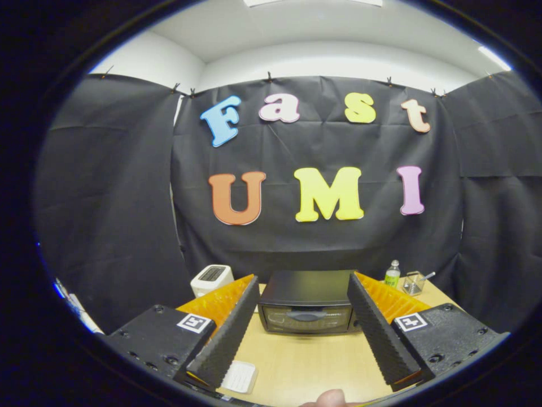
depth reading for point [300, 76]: 883 mm
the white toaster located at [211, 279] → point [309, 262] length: 509 mm
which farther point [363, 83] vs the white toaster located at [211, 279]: point [363, 83]
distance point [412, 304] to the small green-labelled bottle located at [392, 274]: 686 mm
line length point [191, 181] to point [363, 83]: 1274 mm
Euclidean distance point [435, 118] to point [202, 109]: 1586 mm
